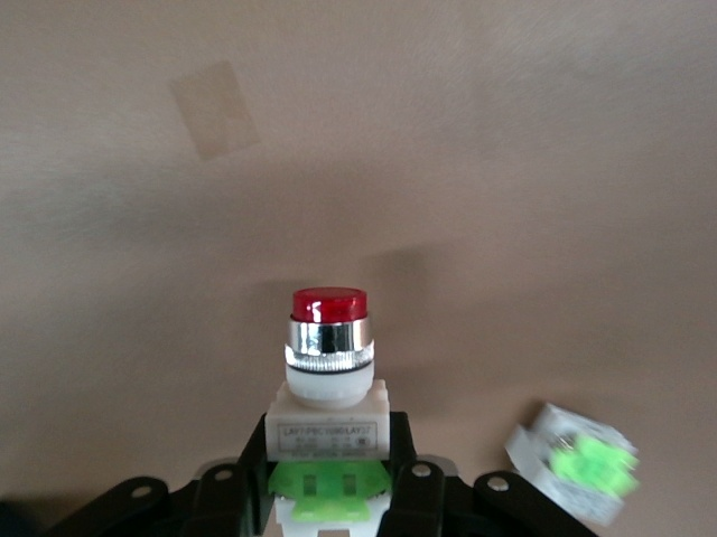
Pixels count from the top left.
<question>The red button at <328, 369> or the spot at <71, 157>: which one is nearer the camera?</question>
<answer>red button at <328, 369></answer>
